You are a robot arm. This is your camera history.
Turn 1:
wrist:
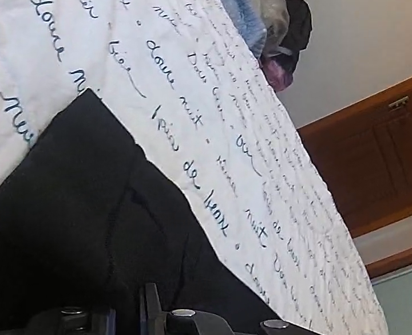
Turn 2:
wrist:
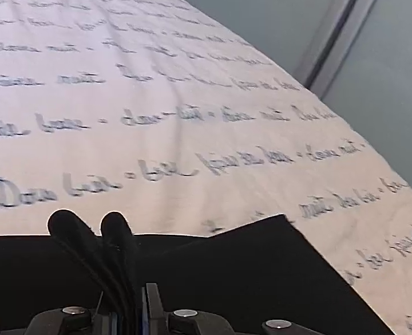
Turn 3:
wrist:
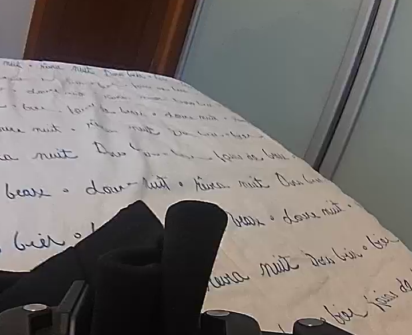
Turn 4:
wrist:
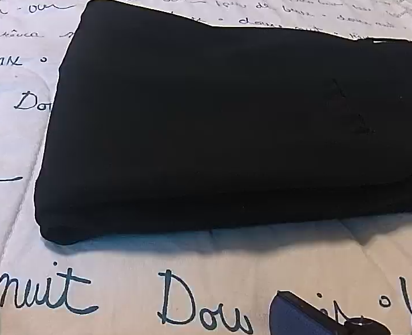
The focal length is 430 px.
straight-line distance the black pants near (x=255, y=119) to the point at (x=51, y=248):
12.1 centimetres
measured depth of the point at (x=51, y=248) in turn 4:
17.4 centimetres
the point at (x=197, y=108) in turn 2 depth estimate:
41.9 centimetres
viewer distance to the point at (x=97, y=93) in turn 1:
27.1 centimetres
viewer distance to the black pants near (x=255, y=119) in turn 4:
22.3 centimetres
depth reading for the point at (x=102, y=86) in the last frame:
23.3 centimetres
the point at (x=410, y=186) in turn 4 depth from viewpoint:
21.3 centimetres
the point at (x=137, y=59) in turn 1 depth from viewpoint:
34.2 centimetres
